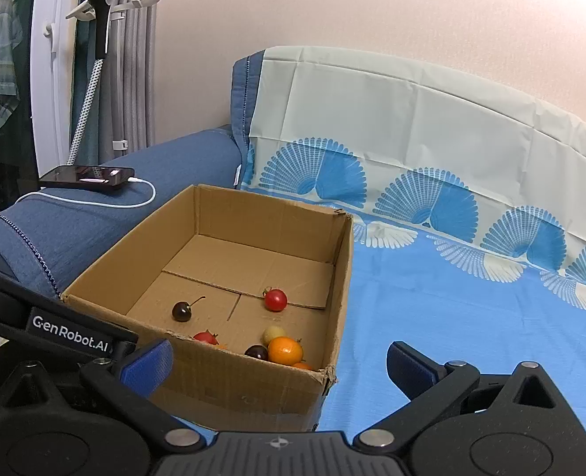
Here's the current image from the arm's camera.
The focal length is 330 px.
Q: Farther one, point (90, 345) or point (345, 60)? Reply in plain English.
A: Between point (90, 345) and point (345, 60), the more distant from the lens is point (345, 60).
Q: Depth of point (323, 12) from the viewer? Roughly is fine. Reply in plain English.
A: The camera sees point (323, 12) at a depth of 80 cm.
Q: Can you see whether point (442, 103) or point (536, 349) is farther from the camera? Reply in plain English.
A: Of point (442, 103) and point (536, 349), the more distant from the viewpoint is point (442, 103).
Q: Depth comparison between point (204, 21) and point (318, 1): which is farther? Reply in plain English.
A: Depth comparison of point (204, 21) and point (318, 1): the farther is point (204, 21).
